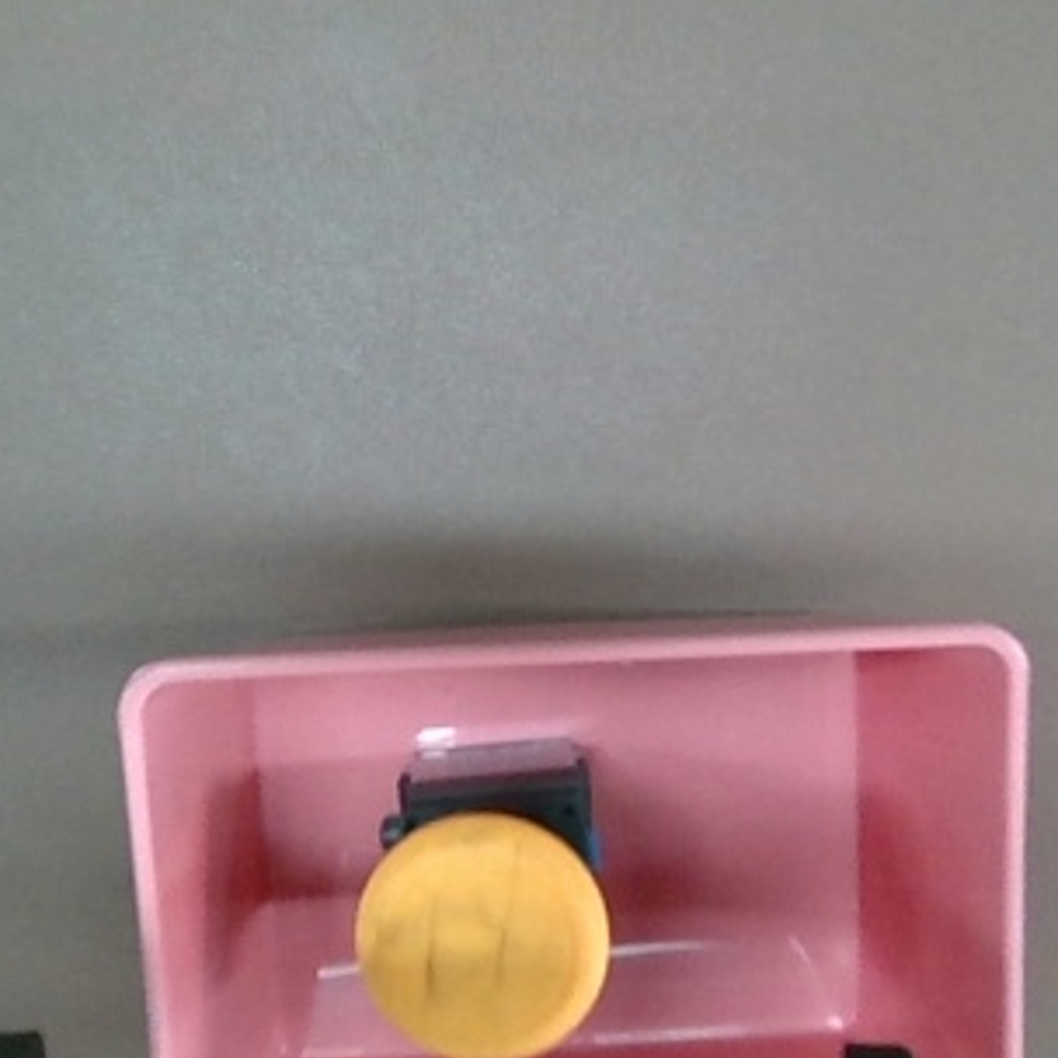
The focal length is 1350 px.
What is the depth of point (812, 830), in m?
0.289
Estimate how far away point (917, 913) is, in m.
0.259
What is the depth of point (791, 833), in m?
0.289
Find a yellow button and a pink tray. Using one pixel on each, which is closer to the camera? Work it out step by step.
Yellow button: pixel (485, 937), depth ≈ 20.3 cm
Pink tray: pixel (809, 788), depth ≈ 28.8 cm
Depths: 20.3 < 28.8
Closer to the camera: yellow button
